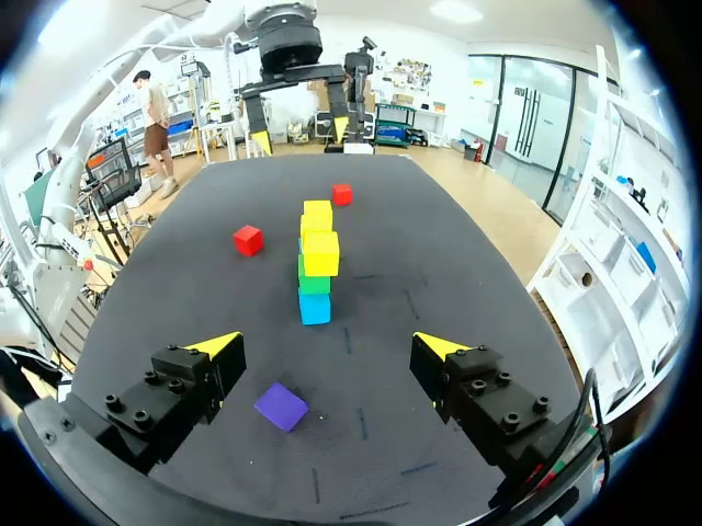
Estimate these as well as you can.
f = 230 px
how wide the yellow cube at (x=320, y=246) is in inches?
Just about 1.2 inches.
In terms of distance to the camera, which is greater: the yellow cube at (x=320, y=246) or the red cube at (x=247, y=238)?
The more distant is the red cube.
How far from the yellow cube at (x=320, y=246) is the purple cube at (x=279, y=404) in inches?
That's roughly 5.4 inches.
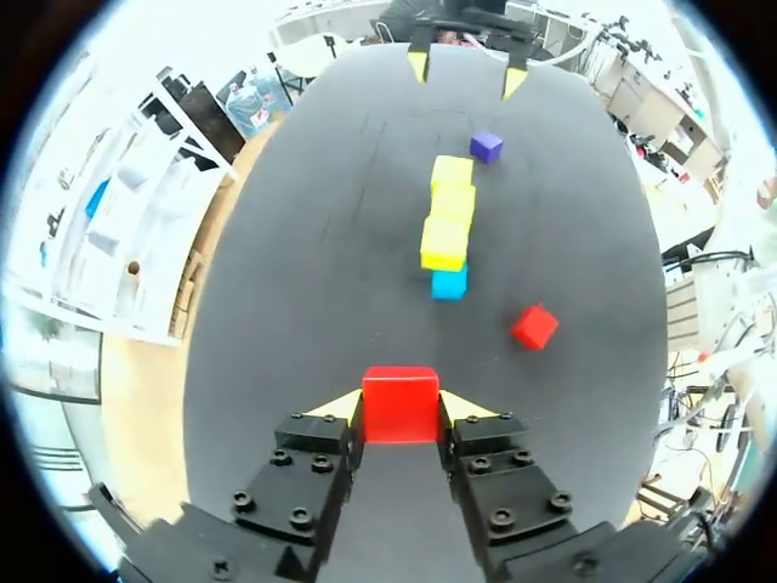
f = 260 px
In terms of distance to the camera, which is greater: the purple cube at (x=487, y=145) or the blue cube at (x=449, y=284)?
The more distant is the purple cube.
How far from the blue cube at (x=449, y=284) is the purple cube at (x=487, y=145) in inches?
That's roughly 7.7 inches.
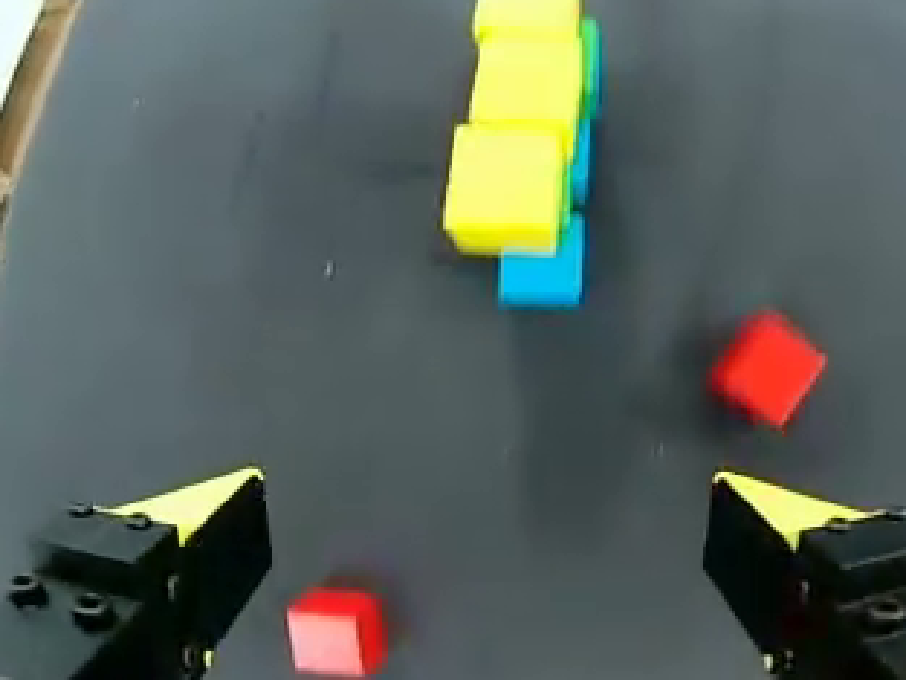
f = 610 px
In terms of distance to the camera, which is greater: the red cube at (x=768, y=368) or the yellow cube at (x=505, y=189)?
The more distant is the red cube.
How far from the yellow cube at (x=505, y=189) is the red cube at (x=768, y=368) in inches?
That's roughly 4.7 inches.
